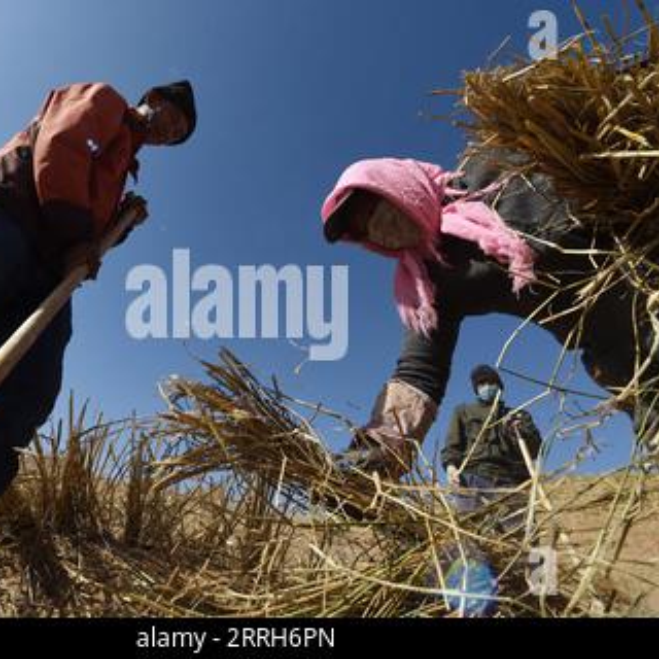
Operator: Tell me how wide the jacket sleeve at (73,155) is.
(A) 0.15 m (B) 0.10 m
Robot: (A) 0.15 m
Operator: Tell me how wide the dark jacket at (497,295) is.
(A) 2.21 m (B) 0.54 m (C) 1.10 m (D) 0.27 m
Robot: (B) 0.54 m
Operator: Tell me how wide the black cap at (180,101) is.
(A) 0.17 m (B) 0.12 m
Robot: (A) 0.17 m
